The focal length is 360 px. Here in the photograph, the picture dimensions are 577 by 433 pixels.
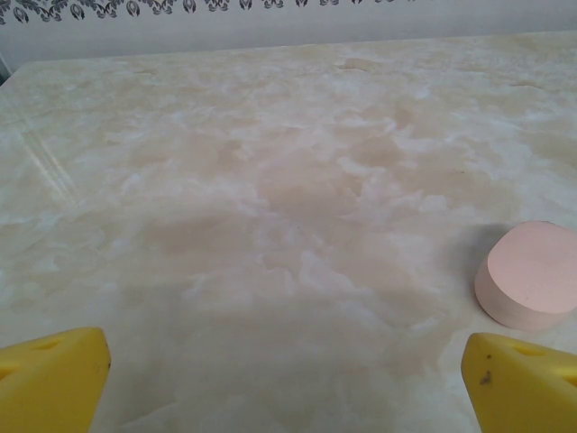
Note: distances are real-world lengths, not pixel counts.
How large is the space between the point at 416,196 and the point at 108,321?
7.69 inches

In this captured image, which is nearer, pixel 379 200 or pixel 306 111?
pixel 379 200

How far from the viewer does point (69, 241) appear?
0.22 meters

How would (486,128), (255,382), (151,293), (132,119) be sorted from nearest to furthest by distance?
(255,382), (151,293), (486,128), (132,119)

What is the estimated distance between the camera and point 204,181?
9.81 inches

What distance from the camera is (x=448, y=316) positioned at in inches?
6.87

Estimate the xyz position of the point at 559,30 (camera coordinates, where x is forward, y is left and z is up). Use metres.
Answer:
(0.409, -0.322, 0.220)

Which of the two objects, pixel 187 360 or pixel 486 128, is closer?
pixel 187 360

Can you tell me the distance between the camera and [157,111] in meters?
0.32

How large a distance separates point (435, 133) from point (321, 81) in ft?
0.40

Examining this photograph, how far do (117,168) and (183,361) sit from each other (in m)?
0.16

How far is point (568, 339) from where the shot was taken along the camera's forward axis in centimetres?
16.4

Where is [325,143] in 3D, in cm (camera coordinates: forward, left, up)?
(27.2, -3.3, 5.8)

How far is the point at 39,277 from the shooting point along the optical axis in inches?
7.88

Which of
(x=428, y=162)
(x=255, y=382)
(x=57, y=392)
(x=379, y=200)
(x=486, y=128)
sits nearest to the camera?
(x=57, y=392)

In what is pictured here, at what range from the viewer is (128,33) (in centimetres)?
39.3

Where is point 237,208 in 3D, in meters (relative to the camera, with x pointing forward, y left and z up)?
(0.230, 0.029, 0.007)

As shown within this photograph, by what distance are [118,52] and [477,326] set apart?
0.44 meters

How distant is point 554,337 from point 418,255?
71 mm

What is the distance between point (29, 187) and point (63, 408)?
0.761 feet

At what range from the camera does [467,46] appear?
37.9 centimetres

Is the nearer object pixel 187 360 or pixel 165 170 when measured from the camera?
pixel 187 360

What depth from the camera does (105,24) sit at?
0.39m
